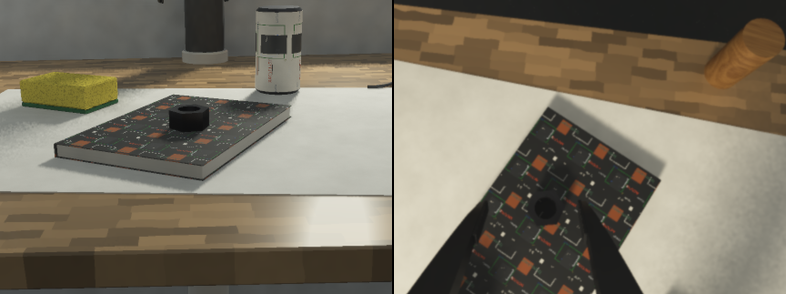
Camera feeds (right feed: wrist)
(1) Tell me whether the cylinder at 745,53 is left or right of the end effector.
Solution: right
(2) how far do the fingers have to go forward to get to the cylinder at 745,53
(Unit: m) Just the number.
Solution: 0.17
